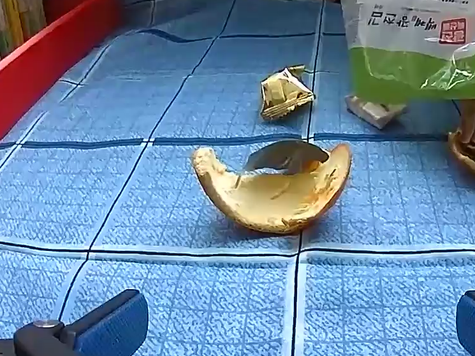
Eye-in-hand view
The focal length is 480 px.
Given the green bag at pixel (448,0) and the foil wrapper at pixel (284,92), the object that is smaller in reality is the foil wrapper.
Moving the foil wrapper at pixel (284,92) over to the green bag at pixel (448,0) requires a horizontal shift in the frame to the right.
For the orange peel at pixel (273,185) to get to the green bag at pixel (448,0), it must be dragged across the image to the right.
Vertical direction in the photo, the green bag at pixel (448,0) to the orange peel at pixel (273,185): down.
Vertical direction in the photo, the orange peel at pixel (273,185) to the foil wrapper at pixel (284,92): up.
